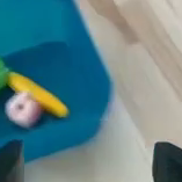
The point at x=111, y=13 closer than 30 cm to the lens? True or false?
false
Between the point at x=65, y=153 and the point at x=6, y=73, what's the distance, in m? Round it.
approximately 0.09 m
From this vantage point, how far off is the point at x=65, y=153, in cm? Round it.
approximately 31 cm
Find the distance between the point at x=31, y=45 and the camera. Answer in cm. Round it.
approximately 35 cm
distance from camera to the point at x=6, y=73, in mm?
approximately 322 mm
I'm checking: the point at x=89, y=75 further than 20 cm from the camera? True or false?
true
